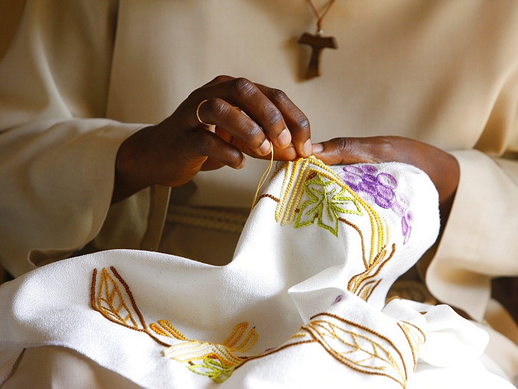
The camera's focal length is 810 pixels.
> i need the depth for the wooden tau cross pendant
0.746 metres
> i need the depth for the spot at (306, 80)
0.766 metres
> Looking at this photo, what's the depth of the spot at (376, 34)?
0.762 metres
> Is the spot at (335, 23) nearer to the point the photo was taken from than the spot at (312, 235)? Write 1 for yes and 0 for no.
0
